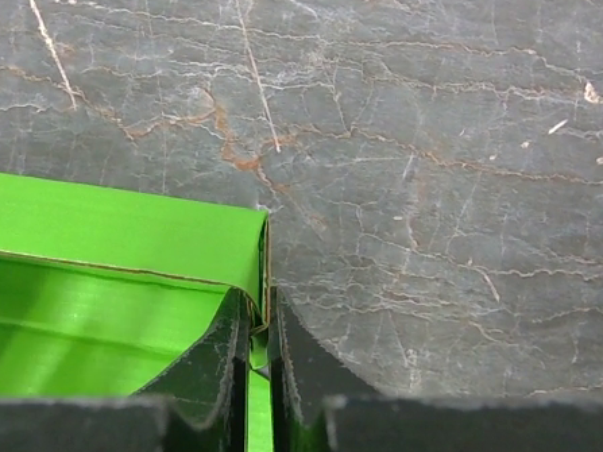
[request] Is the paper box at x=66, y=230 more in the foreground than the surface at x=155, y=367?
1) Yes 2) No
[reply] 1
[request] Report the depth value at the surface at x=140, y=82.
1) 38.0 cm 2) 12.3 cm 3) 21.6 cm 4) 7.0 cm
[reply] 3
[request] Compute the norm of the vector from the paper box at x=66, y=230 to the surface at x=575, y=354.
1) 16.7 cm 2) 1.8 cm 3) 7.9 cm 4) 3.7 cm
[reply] 1
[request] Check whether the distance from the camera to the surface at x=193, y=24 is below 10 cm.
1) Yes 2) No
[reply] 2
